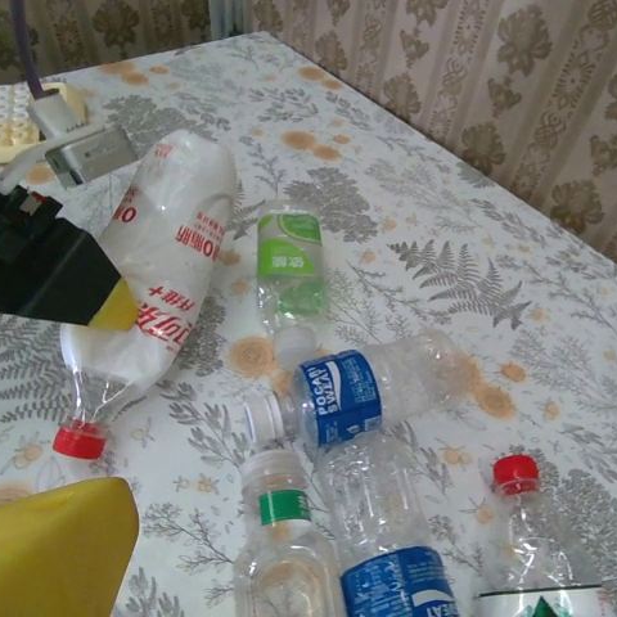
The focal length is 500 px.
- A person faces the camera. To push the green-banded bottle at [273, 514] toward the red cap at [80, 441], which way should they slide it, their left or right?
= right
- If the green-banded bottle at [273, 514] were turned to face away from the red cap at [80, 441], which way would it face in the image, left or right?
= right
